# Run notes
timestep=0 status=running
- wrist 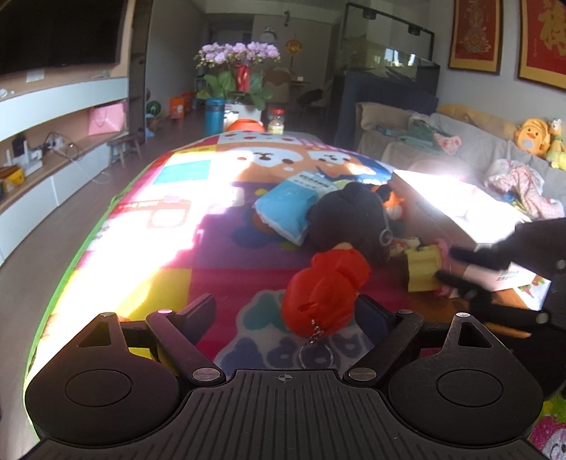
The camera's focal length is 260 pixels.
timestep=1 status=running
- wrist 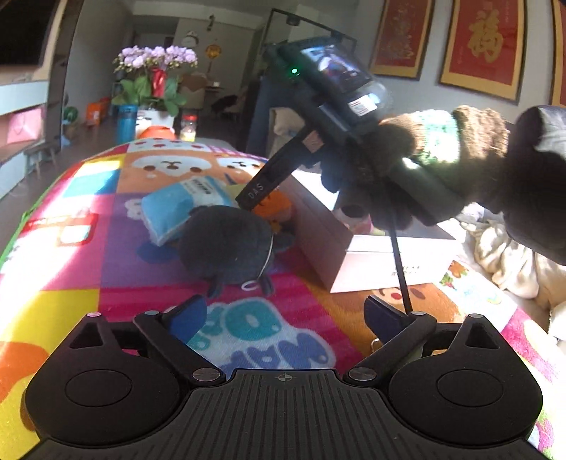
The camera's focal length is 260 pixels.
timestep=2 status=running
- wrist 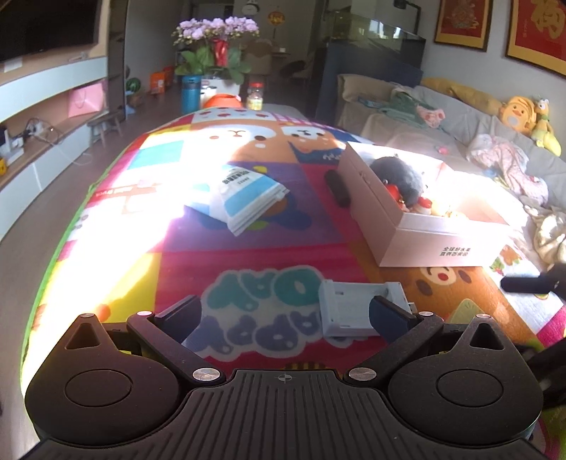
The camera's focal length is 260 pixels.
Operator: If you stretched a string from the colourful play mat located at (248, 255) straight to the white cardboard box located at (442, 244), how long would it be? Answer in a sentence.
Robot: Going straight from the colourful play mat located at (248, 255) to the white cardboard box located at (442, 244) covers 21.1 centimeters.
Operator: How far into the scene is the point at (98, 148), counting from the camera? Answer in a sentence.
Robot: Measured from the camera, the point at (98, 148) is 163.9 centimeters away.
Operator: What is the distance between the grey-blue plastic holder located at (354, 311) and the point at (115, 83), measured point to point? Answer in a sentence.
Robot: The direct distance between the grey-blue plastic holder located at (354, 311) and the point at (115, 83) works out to 289.1 centimeters.
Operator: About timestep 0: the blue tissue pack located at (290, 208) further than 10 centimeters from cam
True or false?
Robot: true
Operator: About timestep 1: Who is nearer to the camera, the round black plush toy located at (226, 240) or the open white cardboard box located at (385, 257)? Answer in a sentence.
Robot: When the round black plush toy located at (226, 240) and the open white cardboard box located at (385, 257) are compared by distance to the camera, the closer is the round black plush toy.
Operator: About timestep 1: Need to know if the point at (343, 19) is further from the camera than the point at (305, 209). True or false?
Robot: true
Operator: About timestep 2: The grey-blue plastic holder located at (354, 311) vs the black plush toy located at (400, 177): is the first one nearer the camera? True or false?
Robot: true
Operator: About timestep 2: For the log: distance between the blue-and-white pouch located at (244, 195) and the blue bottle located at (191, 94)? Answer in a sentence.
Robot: The estimated distance from the blue bottle located at (191, 94) to the blue-and-white pouch located at (244, 195) is 66.7 centimeters.
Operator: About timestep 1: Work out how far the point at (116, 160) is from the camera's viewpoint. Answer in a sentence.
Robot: The picture puts the point at (116, 160) at a depth of 43.4 centimeters.
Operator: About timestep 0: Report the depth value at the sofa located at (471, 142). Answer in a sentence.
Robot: The sofa located at (471, 142) has a depth from the camera of 147.7 centimeters.
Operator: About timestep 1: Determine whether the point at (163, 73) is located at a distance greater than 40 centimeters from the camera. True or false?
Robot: true
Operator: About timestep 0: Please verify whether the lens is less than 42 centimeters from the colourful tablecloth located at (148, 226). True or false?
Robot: true
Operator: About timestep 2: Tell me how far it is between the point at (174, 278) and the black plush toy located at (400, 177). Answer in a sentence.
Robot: The 3D distance between the point at (174, 278) and the black plush toy located at (400, 177) comes to 30.2 centimeters.
